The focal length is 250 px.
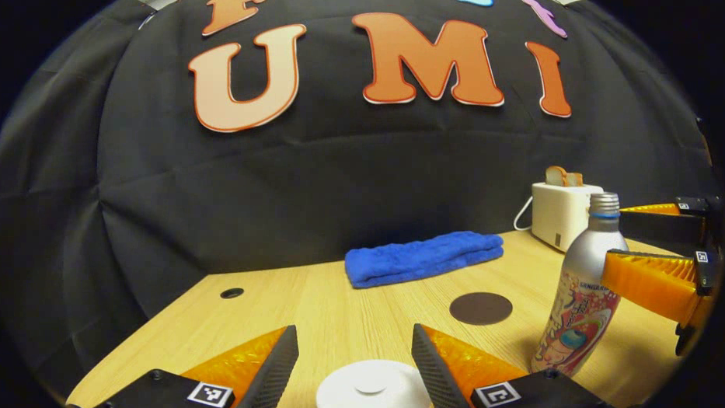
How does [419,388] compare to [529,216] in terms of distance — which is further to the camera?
[529,216]

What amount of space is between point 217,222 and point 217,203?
0.190 ft

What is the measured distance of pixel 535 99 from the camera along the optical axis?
0.508 metres

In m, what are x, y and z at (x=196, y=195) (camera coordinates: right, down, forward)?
(-0.415, -0.035, 0.525)

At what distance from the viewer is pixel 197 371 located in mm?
67

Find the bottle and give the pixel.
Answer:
(580, 308)

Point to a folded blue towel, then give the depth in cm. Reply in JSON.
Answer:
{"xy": [423, 258], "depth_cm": 49.0}

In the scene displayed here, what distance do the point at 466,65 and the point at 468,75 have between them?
3.2cm

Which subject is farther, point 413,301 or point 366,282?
point 366,282

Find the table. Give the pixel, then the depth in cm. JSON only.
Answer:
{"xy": [335, 308], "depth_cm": 37.7}

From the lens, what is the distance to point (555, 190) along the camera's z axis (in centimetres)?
43.5

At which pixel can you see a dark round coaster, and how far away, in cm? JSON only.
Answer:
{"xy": [479, 308], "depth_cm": 30.4}

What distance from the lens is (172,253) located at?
1.735 ft

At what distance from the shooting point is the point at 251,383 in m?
0.068

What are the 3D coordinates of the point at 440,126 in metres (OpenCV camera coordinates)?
(0.181, -0.206, 0.531)

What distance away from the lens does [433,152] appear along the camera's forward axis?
0.551 metres

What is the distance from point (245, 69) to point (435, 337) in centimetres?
67.9

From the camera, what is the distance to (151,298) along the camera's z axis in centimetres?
47.7

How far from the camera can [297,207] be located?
57.3 cm

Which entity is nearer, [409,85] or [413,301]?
[413,301]

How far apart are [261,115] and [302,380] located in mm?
575
